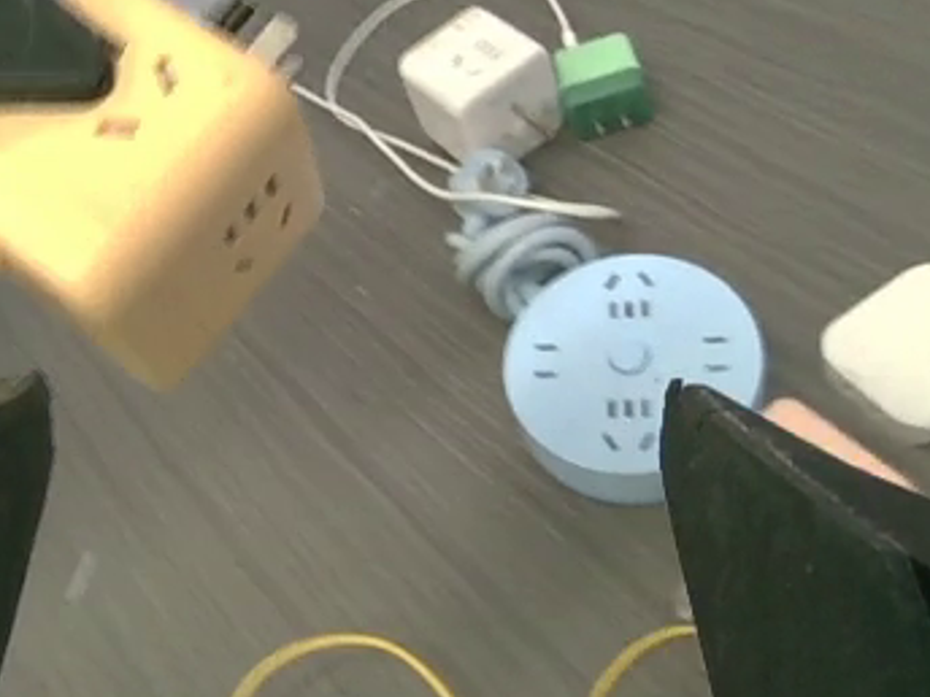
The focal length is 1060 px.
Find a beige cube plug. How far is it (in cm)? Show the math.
Position in the image: (150, 206)
Endpoints: (33, 283), (228, 38)
Apparent size = √((228 − 33)² + (283 − 38)²) = 313 px
Real size ≈ 5.9 cm
Depth = focal length × real size ÷ apparent size = 1060 × 5.9 ÷ 313 = 20.0 cm
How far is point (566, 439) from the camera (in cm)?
40.5
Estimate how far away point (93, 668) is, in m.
0.449
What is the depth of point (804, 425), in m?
0.347
